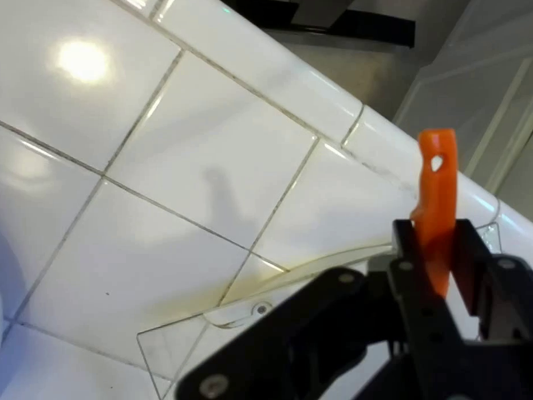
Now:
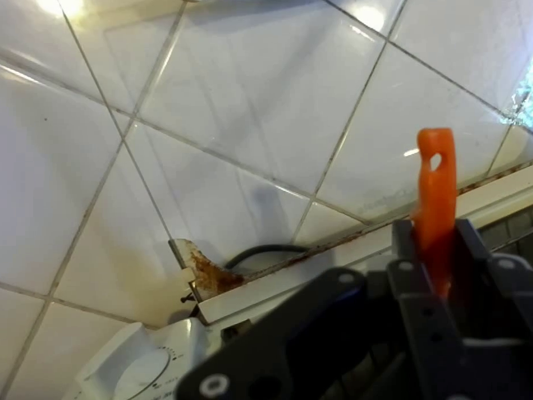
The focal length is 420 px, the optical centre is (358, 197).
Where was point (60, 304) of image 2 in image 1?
out of view
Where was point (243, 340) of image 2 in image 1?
on the gripper
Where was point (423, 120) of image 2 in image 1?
hidden
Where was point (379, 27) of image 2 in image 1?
hidden
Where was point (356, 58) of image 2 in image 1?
hidden
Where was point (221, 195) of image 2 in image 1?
out of view
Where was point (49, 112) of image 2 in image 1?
[116, 382]
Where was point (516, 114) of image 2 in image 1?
hidden
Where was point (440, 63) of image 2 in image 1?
hidden
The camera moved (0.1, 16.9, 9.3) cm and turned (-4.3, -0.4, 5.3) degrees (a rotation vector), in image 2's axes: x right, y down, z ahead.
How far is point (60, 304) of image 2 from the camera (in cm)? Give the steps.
Same point in image 1: out of view, so can't triangulate
Depth ≈ 23.4 cm
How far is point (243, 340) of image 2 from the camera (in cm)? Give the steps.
Same point in image 1: it moves with the camera, so can't triangulate
Depth ≈ 9.5 cm
